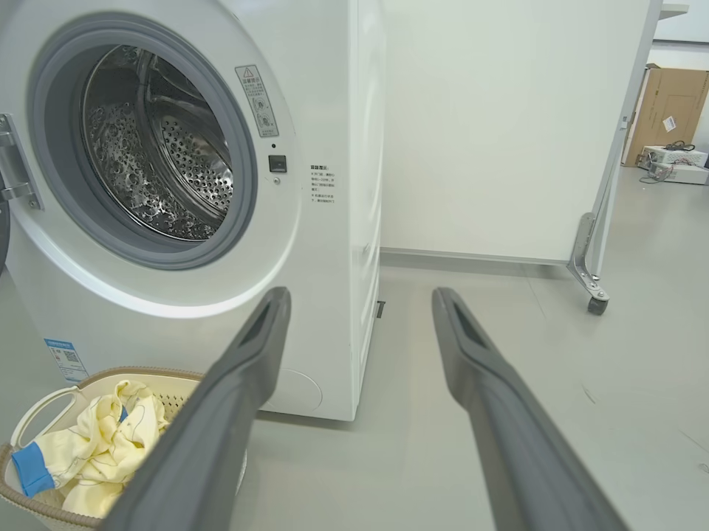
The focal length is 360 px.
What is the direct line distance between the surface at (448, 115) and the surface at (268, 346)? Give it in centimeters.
98.8
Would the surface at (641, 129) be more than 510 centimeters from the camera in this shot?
no
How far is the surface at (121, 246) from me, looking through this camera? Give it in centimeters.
53.4
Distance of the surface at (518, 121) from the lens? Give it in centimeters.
93.3
